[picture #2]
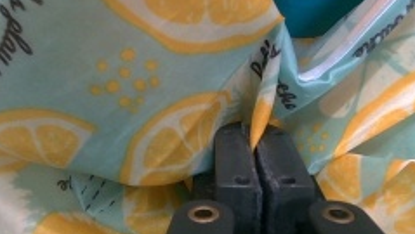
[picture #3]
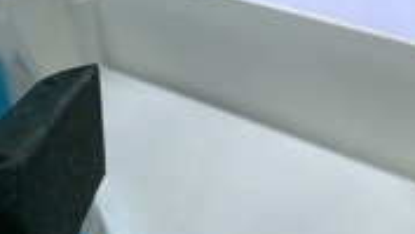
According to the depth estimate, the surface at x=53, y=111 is 8.7 centimeters from the camera.
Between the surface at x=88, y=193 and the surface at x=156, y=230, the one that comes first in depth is the surface at x=88, y=193.
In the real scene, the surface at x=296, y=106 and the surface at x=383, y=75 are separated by 5.7 centimeters, point to point.
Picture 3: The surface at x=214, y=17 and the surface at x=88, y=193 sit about 21.0 centimeters from each other.
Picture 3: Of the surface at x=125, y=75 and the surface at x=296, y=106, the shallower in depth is the surface at x=296, y=106.
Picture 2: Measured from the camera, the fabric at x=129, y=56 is 8.5 centimeters away.
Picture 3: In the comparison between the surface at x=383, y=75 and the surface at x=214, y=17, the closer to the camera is the surface at x=383, y=75.
